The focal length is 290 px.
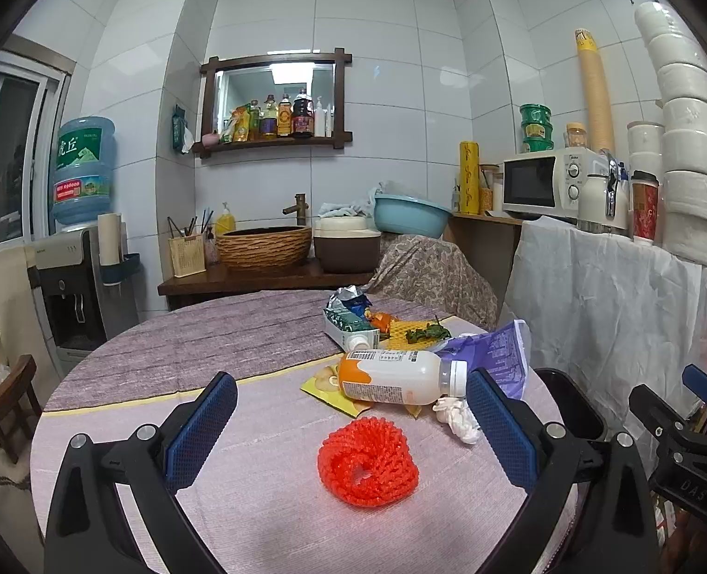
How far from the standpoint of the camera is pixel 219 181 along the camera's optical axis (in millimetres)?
1208

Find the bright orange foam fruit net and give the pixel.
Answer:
(368, 462)

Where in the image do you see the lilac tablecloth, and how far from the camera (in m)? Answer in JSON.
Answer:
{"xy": [258, 527], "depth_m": 0.155}

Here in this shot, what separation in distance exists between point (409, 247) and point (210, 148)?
1007 millimetres

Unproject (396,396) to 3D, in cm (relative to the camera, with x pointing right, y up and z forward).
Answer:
(4.5, -11.5, 28.1)

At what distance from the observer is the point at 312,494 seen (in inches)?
7.71

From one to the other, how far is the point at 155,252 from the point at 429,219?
1044mm

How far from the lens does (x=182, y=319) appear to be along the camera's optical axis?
1.793ft

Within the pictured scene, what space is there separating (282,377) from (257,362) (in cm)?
6.0

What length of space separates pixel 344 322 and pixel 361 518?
29.4 cm

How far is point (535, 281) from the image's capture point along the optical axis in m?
0.75

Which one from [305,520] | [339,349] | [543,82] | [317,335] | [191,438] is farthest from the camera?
[543,82]

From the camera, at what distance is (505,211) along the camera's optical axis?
41.98 inches

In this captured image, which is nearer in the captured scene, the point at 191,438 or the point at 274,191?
the point at 191,438

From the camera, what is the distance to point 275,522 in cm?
16.3

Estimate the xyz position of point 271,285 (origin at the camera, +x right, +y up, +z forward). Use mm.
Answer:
(-272, 7, 919)

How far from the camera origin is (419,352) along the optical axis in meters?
0.29

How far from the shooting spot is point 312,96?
3.843ft

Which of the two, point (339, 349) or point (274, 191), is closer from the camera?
point (339, 349)
